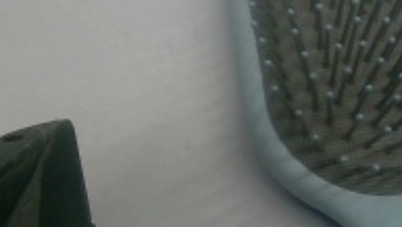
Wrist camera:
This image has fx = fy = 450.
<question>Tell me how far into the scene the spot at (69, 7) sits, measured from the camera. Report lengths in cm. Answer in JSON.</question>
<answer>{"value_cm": 20.3}</answer>
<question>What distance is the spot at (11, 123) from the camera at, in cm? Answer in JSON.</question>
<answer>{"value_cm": 15.8}</answer>
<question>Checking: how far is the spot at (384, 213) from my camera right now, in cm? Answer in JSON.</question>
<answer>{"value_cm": 15.8}</answer>
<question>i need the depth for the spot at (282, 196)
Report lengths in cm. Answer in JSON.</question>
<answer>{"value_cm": 17.3}</answer>
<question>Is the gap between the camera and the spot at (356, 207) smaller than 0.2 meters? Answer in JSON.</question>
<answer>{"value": true}</answer>
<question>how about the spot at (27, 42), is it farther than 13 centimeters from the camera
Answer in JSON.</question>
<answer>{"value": true}</answer>
